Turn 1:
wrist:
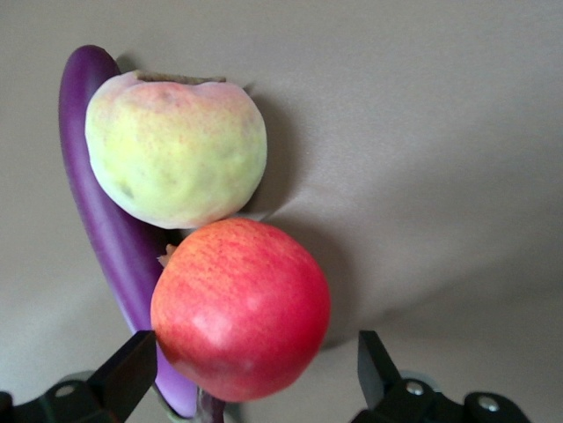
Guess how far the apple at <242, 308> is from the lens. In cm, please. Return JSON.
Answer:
{"value_cm": 12.6}
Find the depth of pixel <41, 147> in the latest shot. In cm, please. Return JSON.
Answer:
{"value_cm": 24.4}
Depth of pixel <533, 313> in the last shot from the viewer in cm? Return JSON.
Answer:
{"value_cm": 15.4}
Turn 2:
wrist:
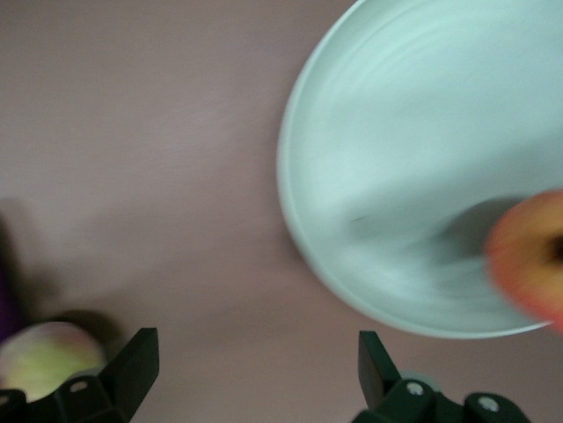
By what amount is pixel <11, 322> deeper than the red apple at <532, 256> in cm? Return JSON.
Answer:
{"value_cm": 14.5}
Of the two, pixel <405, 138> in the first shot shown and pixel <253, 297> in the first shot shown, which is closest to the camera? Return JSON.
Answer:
{"value": "pixel <253, 297> in the first shot shown"}
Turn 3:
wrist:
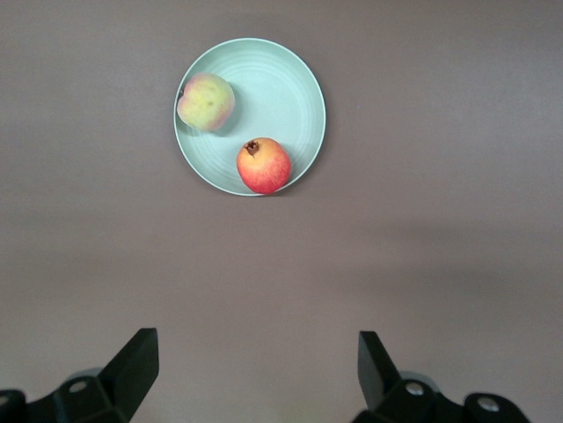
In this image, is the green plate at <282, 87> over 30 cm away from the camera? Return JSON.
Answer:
{"value": true}
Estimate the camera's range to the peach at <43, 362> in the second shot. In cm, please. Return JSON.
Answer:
{"value_cm": 26.0}
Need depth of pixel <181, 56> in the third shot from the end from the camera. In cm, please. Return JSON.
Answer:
{"value_cm": 20.3}
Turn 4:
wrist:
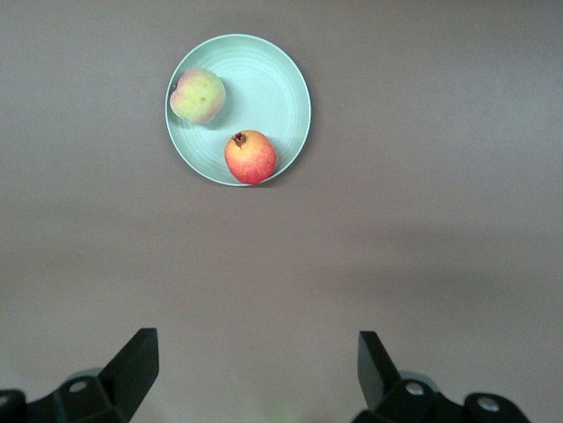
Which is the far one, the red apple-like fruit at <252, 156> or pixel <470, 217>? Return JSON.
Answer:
{"value": "pixel <470, 217>"}
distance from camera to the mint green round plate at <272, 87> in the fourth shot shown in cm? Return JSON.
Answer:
{"value_cm": 53.8}
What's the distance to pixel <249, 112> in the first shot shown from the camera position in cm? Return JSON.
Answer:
{"value_cm": 15.0}
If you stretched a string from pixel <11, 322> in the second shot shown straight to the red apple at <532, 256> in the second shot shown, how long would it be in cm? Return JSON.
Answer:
{"value_cm": 41.2}
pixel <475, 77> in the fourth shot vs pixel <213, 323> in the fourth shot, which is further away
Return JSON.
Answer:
{"value": "pixel <213, 323> in the fourth shot"}
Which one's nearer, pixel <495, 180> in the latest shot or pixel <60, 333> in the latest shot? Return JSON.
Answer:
{"value": "pixel <495, 180> in the latest shot"}
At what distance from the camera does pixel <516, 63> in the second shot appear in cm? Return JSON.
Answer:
{"value_cm": 19.5}
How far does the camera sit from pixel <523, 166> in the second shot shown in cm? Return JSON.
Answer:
{"value_cm": 21.2}
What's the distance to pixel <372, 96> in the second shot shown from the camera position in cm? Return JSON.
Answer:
{"value_cm": 21.1}
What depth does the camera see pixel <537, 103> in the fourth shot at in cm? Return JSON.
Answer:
{"value_cm": 53.3}
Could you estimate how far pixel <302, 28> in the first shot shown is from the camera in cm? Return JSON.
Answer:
{"value_cm": 17.8}
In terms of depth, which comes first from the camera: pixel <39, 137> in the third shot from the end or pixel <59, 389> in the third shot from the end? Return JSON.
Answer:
{"value": "pixel <59, 389> in the third shot from the end"}
